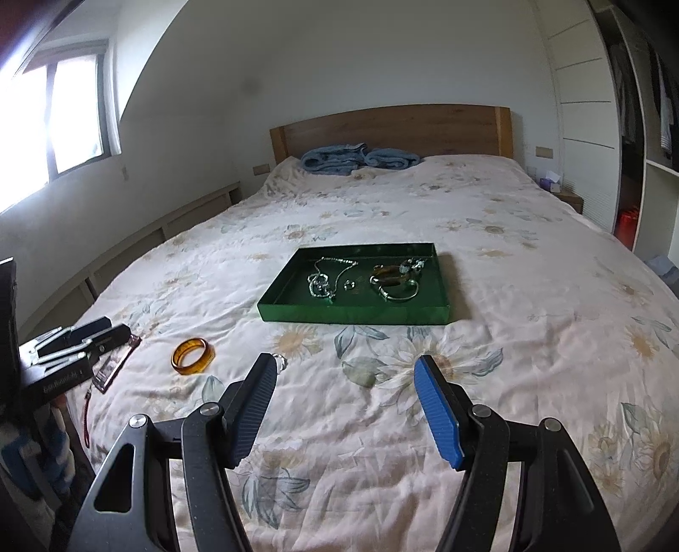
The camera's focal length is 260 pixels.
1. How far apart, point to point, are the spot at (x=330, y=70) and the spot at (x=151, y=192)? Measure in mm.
1560 mm
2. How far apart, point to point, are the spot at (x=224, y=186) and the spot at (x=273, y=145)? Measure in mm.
548 mm
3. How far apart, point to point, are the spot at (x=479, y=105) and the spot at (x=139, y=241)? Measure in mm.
2448 mm
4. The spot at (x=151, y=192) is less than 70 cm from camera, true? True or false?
false
